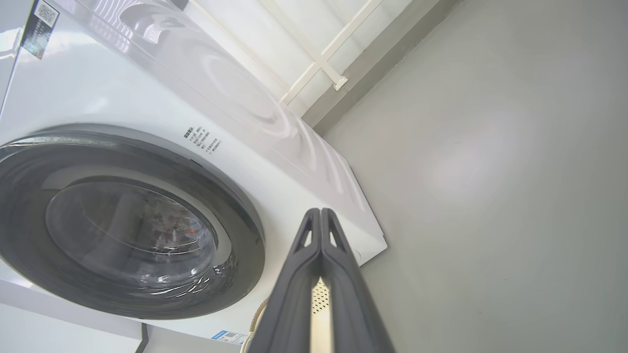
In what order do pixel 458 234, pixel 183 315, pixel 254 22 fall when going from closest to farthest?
pixel 458 234, pixel 183 315, pixel 254 22

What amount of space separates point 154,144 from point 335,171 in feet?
1.512

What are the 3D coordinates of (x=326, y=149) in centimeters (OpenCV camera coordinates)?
(4.7, -15.3, 79.0)

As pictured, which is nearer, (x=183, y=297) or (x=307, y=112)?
(x=183, y=297)

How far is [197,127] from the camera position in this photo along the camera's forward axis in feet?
1.159

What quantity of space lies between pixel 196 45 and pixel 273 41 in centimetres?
73.1

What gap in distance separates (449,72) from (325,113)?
1.837 feet

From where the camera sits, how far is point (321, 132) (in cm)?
122.2

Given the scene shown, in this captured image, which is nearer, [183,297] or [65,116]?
[65,116]

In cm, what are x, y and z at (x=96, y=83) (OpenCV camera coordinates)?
(-27.7, -14.6, 30.0)

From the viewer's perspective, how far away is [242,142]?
0.378 m

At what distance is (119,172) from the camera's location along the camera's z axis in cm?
35.6

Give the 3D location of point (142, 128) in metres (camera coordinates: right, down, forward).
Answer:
(-0.244, -0.099, 0.344)

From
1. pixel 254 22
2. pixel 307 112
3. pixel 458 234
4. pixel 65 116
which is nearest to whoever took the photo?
pixel 65 116

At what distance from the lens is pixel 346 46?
1215 mm

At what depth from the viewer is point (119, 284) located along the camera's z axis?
0.540m

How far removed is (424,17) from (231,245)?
3.838ft

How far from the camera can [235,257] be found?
1.596 ft

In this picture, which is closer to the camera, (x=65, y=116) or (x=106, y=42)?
(x=106, y=42)

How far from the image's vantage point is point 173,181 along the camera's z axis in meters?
0.361

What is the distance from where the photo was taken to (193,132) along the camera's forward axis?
0.356 m

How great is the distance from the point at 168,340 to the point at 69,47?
1.540 metres

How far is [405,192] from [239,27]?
1.030 metres
